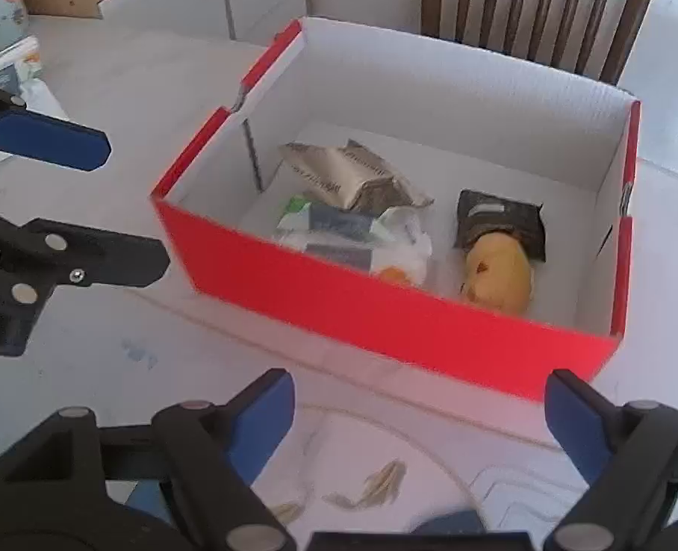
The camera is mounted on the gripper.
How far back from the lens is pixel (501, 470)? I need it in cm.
approx. 32.5 cm
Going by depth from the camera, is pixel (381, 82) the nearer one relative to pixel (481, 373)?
no
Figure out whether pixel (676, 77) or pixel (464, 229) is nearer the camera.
pixel (464, 229)
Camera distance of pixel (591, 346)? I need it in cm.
approx. 25.7 cm
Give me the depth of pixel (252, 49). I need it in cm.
approx. 57.8 cm
